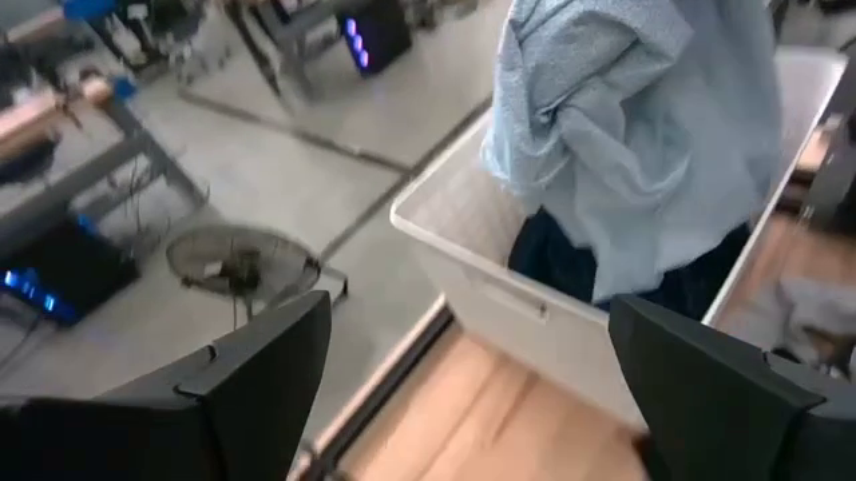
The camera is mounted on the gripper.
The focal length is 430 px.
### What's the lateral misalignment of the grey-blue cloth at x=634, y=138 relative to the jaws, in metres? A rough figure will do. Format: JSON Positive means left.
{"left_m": -0.14}

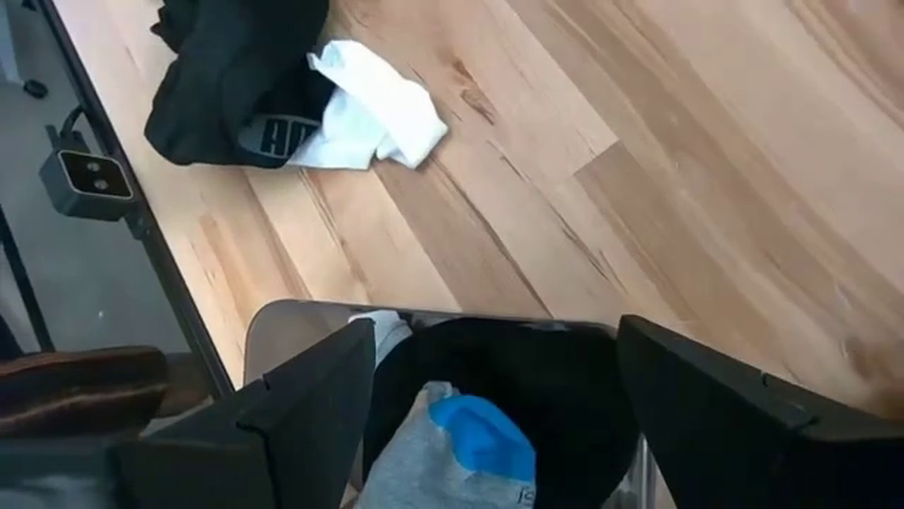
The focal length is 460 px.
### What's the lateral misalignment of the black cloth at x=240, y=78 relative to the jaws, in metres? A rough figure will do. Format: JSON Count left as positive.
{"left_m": 0.15}

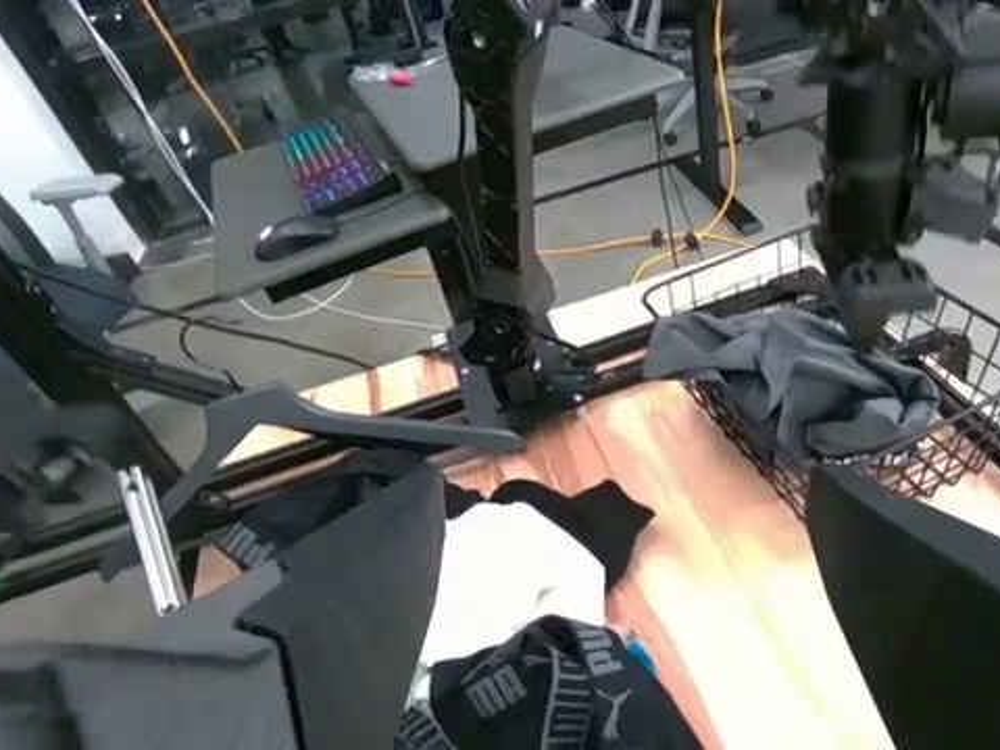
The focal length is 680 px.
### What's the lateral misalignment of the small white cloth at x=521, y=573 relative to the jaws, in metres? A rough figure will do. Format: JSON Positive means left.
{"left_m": 0.05}

